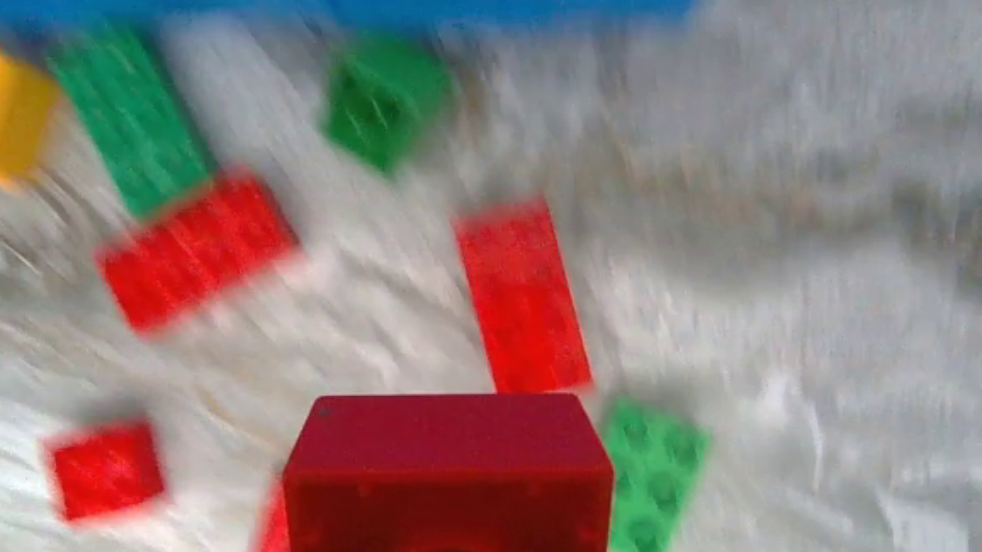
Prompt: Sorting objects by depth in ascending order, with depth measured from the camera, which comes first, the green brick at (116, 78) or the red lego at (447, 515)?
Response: The red lego.

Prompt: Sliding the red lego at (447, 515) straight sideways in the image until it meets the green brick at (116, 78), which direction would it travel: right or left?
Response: Left.

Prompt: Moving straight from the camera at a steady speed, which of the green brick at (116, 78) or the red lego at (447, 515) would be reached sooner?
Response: The red lego.

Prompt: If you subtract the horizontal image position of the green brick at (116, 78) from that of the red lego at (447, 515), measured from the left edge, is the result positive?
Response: Yes.

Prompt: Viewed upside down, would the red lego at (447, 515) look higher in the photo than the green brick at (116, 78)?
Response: Yes.

